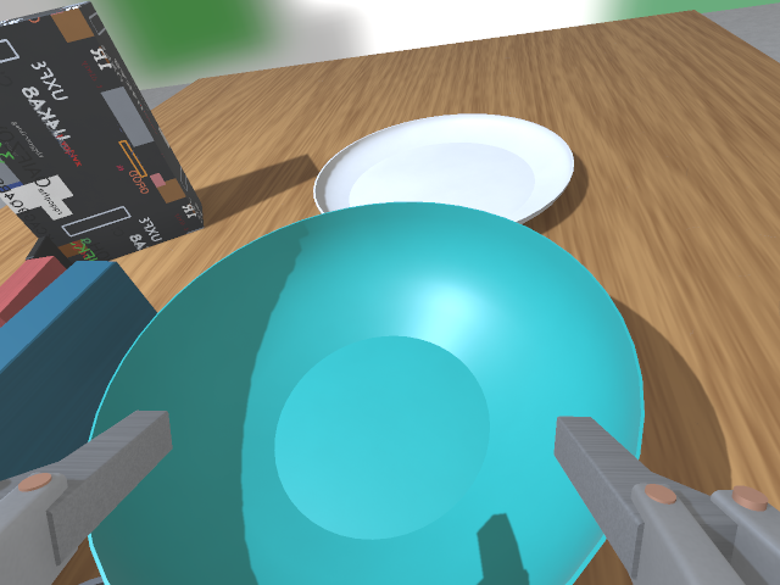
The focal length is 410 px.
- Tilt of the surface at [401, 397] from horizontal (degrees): 0°
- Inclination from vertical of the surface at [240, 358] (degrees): 49°
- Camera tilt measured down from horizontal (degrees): 43°
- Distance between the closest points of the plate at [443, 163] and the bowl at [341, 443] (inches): 1.5 inches
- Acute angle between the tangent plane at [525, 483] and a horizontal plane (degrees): 36°
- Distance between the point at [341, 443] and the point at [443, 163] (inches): 13.7 inches
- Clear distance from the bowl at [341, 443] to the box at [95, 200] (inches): 8.2 inches
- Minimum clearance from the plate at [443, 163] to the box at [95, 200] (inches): 5.3 inches
